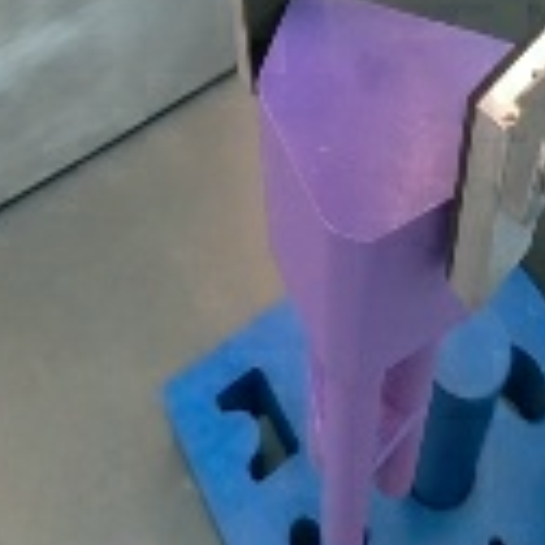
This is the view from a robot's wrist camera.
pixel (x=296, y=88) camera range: 14.1cm
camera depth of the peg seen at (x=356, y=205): 12.5cm
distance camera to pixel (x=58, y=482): 44.9cm
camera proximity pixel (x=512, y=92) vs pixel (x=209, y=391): Pixel (x=512, y=92)
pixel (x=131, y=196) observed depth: 54.9cm
